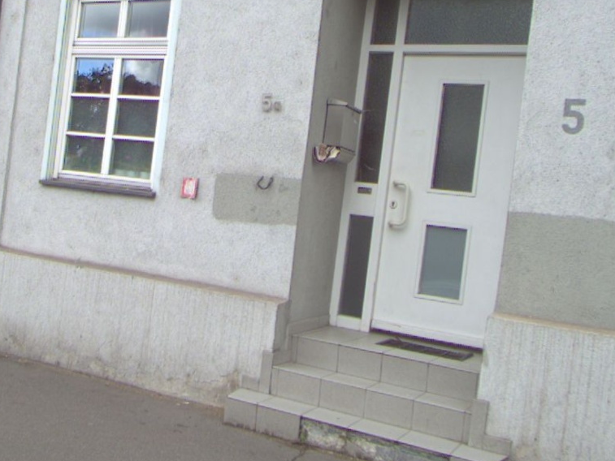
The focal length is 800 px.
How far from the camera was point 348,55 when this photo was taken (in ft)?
20.4

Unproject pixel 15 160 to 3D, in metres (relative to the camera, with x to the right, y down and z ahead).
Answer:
(-2.55, -0.59, 6.72)

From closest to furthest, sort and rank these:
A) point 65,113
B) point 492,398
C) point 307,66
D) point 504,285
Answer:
point 492,398, point 307,66, point 504,285, point 65,113

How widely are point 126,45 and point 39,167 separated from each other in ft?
4.20

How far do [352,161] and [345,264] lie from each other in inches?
31.2

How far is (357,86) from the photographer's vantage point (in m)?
6.48

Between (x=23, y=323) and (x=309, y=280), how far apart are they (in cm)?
242

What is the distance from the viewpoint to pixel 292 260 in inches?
226

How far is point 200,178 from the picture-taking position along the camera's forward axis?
19.8 feet

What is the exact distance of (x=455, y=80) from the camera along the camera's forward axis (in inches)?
248

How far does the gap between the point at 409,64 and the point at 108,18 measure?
8.61 ft

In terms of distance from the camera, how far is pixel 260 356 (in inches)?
220

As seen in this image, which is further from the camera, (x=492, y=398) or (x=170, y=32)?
(x=170, y=32)

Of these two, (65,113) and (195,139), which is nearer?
(195,139)

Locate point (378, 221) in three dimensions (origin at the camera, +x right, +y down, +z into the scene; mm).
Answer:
(523, -68, 6431)

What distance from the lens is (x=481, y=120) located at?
24.8 ft

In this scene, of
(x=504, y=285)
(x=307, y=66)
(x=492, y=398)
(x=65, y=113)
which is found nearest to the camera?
(x=492, y=398)

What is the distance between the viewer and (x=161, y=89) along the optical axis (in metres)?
6.55

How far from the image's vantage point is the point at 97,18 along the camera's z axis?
6822 millimetres

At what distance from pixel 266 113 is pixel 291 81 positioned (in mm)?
278

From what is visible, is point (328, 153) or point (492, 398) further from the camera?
point (328, 153)

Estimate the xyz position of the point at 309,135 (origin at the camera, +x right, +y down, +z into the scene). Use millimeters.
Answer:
(-3, -641, 5662)

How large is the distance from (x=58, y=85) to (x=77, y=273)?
159 centimetres
